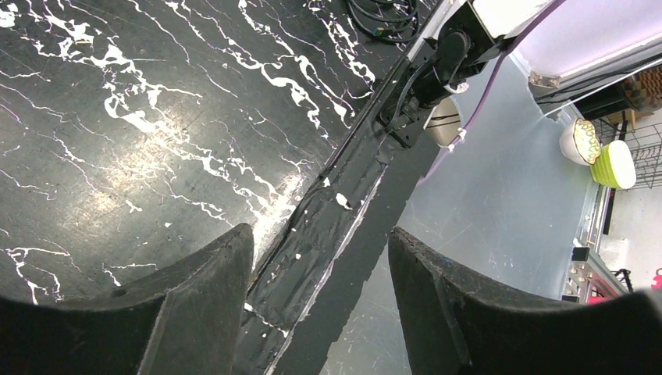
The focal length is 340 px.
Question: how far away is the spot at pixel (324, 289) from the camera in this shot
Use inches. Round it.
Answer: Looks like 15 inches.

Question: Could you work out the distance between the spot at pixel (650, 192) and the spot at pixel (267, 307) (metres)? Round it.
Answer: ~2.69 metres

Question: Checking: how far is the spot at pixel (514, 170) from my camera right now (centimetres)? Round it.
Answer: Approximately 61 centimetres.

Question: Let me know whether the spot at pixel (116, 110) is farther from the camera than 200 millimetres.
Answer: Yes.

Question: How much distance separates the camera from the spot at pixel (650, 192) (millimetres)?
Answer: Somewhere near 2061 millimetres.

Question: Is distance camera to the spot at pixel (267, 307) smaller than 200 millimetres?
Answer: No.

